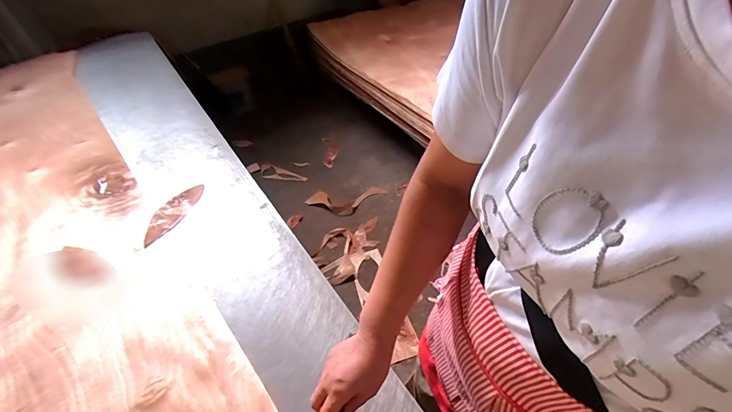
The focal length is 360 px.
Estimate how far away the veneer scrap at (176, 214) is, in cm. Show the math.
Opposite edges: (144, 237), (204, 186)
True span ≈ 18.2 cm
Apparent span = √((204 - 144)² + (237 - 186)²) = 79 px
Depth = focal length · true span / apparent span = 360 · 18.2 / 79 = 82.9 cm
